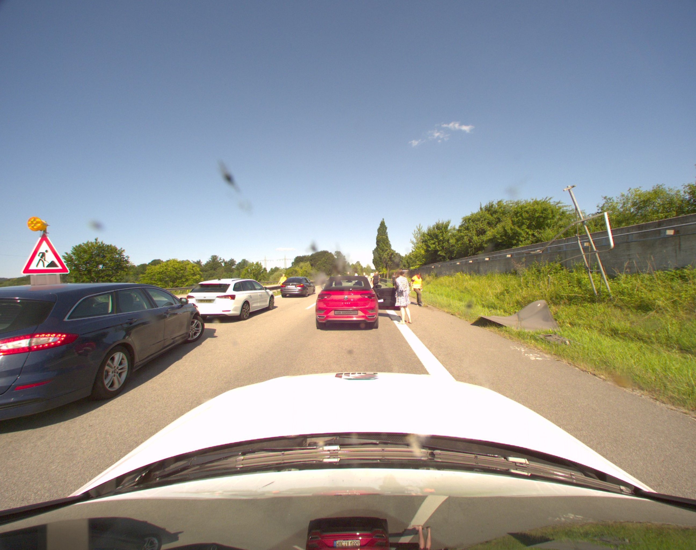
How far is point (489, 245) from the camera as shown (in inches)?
731

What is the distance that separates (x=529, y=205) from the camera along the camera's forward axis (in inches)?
634

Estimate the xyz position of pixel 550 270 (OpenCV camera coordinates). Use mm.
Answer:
(8519, -123, 11220)

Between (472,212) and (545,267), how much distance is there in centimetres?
1162

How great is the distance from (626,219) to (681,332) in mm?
5961

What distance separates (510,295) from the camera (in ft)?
37.6

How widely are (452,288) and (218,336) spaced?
1639 centimetres

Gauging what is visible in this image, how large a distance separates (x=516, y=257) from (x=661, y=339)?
30.8 feet

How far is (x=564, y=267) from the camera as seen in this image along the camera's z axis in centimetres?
956

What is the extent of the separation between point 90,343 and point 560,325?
1015 cm

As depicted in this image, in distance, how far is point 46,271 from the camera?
6.66m

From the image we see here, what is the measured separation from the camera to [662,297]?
20.7 feet

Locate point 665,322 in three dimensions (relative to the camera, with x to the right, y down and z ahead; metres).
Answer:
(6.80, 1.04, 5.66)

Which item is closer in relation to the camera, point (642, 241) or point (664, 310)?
point (664, 310)

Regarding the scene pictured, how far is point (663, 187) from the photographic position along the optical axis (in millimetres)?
8333

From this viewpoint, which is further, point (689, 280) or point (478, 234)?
point (478, 234)

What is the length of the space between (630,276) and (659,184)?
132 inches

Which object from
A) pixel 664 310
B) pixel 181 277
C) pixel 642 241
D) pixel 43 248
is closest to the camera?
pixel 664 310

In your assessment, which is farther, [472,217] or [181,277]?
[181,277]

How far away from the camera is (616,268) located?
8.76 meters

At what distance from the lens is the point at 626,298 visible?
7.00 m

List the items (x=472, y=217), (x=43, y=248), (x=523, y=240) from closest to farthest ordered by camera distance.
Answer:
1. (x=43, y=248)
2. (x=523, y=240)
3. (x=472, y=217)

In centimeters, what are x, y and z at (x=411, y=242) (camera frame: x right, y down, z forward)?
(983, -515, 4383)
